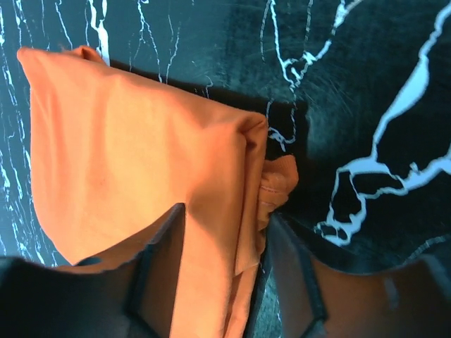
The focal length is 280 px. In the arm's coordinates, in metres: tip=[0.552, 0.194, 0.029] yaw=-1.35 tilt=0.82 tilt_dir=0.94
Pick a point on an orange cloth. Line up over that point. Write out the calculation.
Orange cloth: at (127, 146)
Going straight down, the gripper lands at: (225, 207)
Error right in the picture ≈ -0.066 m
Error up in the picture ≈ 0.029 m
Picture right, in the arm's axes = (cos(yaw), sin(yaw)) = (cos(-1.35), sin(-1.35)) = (0.219, -0.976)
Picture up, in the arm's axes = (-sin(yaw), cos(yaw)) = (0.976, 0.219)
Move = error right × picture right + error up × picture up = -0.066 × (0.219, -0.976) + 0.029 × (0.976, 0.219) = (0.014, 0.071) m
Goal = tip + move = (0.552, 0.194) + (0.014, 0.071) = (0.566, 0.265) m
Distance to move = √(0.014² + 0.071²) = 0.072 m
Lined up before the move (within 0.02 m)? 0.072 ≥ 0.02, so no
